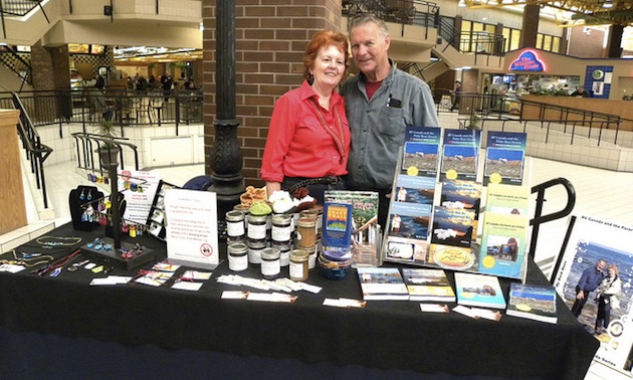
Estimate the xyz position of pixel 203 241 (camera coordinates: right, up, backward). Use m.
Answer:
(-0.50, -0.23, -2.06)

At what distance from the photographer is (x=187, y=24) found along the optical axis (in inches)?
487

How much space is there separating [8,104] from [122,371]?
36.9 feet

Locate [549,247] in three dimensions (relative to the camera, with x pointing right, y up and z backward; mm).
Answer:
(2626, -652, -5305)

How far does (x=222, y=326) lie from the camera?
186 cm

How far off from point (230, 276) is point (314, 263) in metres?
0.38

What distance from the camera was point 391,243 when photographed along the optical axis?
2.17 meters

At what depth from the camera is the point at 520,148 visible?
84.0 inches

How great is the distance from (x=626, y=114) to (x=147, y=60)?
88.9ft

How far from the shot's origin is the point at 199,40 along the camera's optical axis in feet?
45.8

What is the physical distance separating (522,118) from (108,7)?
13.3m

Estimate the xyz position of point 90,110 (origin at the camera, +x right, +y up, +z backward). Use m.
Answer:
(-5.49, 1.94, -11.44)

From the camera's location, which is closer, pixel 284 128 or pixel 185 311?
pixel 185 311

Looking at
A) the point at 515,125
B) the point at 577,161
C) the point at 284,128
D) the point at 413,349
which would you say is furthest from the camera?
the point at 515,125

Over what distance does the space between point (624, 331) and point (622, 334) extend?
2 centimetres

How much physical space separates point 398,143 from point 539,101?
15.8m

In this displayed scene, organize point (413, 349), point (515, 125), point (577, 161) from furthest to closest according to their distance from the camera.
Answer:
point (515, 125)
point (577, 161)
point (413, 349)

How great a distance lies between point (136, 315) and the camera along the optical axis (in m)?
1.91

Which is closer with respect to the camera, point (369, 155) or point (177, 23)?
point (369, 155)

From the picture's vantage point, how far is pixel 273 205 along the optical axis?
2.06 metres

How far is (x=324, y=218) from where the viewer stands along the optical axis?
206 cm

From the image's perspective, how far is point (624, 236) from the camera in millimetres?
2232
